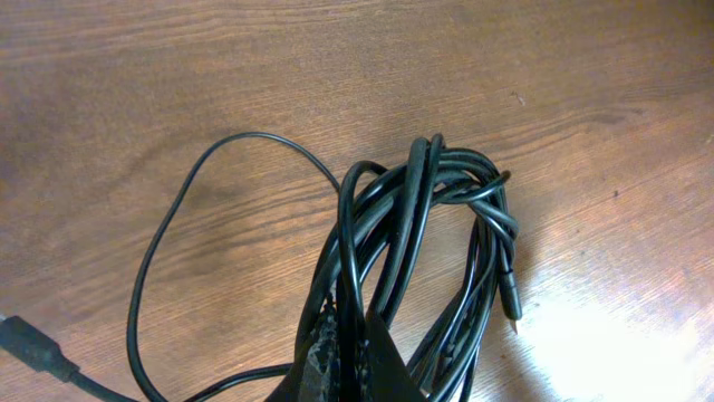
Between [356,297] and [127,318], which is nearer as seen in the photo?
[356,297]

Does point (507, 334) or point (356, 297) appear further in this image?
point (507, 334)

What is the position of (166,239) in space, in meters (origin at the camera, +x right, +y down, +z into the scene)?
(-0.127, 0.025, 0.240)

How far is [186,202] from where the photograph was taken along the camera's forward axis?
24.9 cm

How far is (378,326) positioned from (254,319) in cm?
18.8

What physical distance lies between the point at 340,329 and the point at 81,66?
27.7cm

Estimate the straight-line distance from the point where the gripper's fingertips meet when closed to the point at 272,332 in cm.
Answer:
17.2

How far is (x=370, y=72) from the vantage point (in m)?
0.318

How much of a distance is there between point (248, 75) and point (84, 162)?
128mm

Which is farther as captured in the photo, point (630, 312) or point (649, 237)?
point (649, 237)

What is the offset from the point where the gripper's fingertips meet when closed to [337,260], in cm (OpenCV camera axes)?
(-0.5, -1.7, 0.5)

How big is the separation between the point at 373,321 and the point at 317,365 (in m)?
0.022

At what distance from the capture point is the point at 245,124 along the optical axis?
0.274 metres

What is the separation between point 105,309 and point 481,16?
415 mm

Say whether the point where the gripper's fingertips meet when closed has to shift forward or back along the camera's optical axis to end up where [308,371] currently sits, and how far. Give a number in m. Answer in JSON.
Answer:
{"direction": "back", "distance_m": 0.032}

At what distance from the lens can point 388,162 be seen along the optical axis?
0.303m

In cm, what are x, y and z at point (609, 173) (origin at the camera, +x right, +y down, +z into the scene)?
(26.9, -3.0, 38.4)

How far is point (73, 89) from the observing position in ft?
0.795

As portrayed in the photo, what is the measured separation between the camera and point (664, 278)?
0.376 m

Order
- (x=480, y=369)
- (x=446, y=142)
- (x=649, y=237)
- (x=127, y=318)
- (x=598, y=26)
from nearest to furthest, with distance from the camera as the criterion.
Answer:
1. (x=127, y=318)
2. (x=480, y=369)
3. (x=446, y=142)
4. (x=649, y=237)
5. (x=598, y=26)

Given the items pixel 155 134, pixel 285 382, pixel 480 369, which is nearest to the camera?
pixel 285 382

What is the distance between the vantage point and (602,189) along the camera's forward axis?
376 mm

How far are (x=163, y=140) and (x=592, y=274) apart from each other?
393 millimetres

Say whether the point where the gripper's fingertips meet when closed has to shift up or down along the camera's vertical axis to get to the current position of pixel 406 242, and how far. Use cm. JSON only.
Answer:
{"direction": "up", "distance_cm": 2.2}

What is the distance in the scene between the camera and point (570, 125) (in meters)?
0.381

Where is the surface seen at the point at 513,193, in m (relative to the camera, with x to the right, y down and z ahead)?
(0.146, -0.007, 0.338)

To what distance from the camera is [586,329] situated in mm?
331
